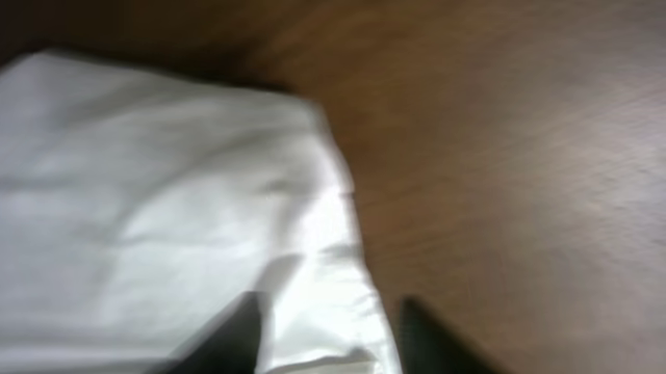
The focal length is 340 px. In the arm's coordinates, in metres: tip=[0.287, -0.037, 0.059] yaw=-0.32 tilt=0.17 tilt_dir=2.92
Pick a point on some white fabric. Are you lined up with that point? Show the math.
White fabric: at (177, 186)
Spot straight below the gripper: (356, 198)
Error right in the picture ~ -0.088 m
Error up in the picture ~ 0.000 m
Picture right, in the arm's axes = (cos(yaw), sin(yaw)) = (cos(-0.32), sin(-0.32)) = (0.949, -0.315)
Picture up, in the arm's axes = (-sin(yaw), cos(yaw)) = (0.315, 0.949)
Move = error right * picture right + error up * picture up = -0.088 * (0.949, -0.315) + 0.000 * (0.315, 0.949) = (-0.084, 0.028) m
Target = tip + move = (0.287, -0.037) + (-0.084, 0.028) = (0.203, -0.009) m
Distance to move = sqrt((-0.084)**2 + 0.028**2) = 0.089 m
Lined up (within 0.02 m)? 0.089 >= 0.02, so no
